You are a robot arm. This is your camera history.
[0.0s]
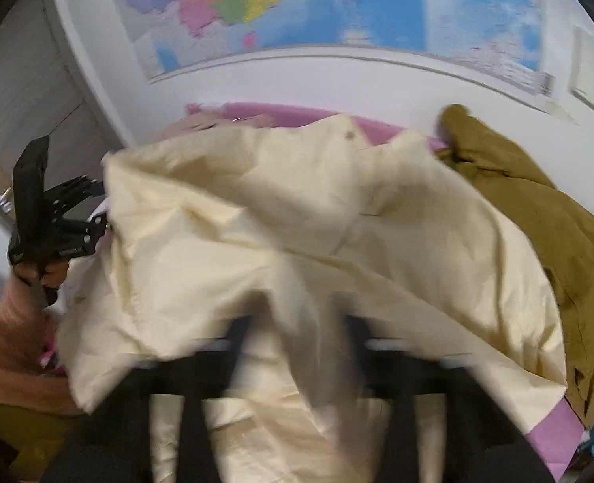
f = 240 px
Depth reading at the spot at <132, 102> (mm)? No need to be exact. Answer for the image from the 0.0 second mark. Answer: Roughly 715 millimeters
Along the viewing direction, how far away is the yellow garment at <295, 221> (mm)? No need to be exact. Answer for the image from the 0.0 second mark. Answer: Roughly 246 millimeters
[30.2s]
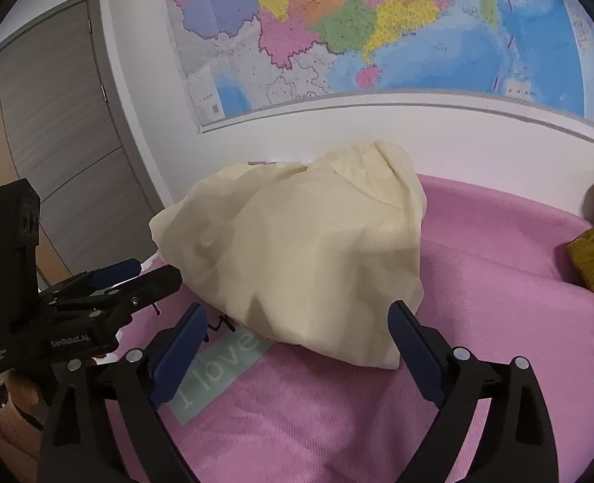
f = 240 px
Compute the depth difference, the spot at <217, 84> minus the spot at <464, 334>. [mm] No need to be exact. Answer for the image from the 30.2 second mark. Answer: Roughly 292 millimeters
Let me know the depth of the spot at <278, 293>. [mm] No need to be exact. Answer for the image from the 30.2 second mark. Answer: Roughly 169 millimeters
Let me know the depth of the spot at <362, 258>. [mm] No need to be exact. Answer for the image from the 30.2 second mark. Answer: Roughly 180 millimeters
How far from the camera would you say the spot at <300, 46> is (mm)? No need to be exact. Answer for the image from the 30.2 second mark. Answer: Roughly 275 millimeters
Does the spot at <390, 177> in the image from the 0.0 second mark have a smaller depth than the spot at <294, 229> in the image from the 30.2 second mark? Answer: No
